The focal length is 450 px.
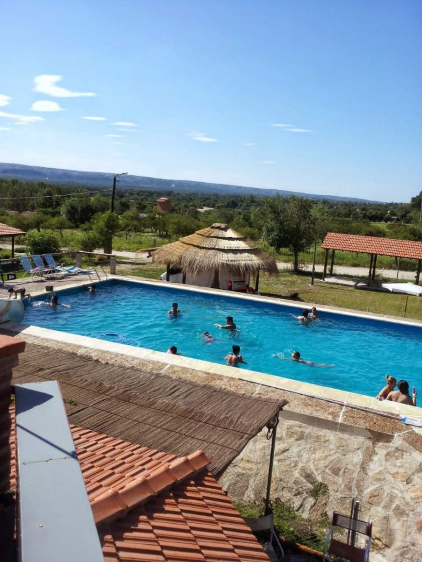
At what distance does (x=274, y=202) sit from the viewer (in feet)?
85.9

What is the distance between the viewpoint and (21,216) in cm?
4500

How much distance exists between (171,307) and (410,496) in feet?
36.6

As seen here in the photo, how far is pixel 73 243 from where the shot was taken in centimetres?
3045

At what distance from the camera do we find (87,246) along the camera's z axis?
27266 millimetres

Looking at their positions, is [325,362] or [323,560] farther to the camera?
[325,362]

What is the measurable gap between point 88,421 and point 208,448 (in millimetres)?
1273

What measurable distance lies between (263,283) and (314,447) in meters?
15.1

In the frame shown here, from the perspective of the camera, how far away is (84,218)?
54.7 meters

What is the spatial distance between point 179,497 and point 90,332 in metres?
10.7

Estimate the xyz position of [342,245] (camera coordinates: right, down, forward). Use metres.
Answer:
(6.86, -1.88, 23.25)

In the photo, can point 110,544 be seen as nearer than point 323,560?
Yes

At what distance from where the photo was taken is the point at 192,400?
5.31m

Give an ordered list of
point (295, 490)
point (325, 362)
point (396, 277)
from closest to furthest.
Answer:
1. point (295, 490)
2. point (325, 362)
3. point (396, 277)

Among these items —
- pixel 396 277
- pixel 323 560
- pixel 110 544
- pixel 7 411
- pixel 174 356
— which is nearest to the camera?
pixel 110 544

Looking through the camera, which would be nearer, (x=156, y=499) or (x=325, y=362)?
(x=156, y=499)

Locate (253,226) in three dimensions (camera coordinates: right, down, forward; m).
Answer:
(4.99, -6.40, 52.62)

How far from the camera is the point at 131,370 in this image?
240 inches

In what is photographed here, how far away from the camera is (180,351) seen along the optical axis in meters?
12.7

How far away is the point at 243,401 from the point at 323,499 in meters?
1.88

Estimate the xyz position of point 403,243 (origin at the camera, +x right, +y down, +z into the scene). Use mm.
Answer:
(9895, -1924, 22953)

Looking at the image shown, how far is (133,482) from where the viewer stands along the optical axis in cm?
312

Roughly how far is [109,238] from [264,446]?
70.6 feet
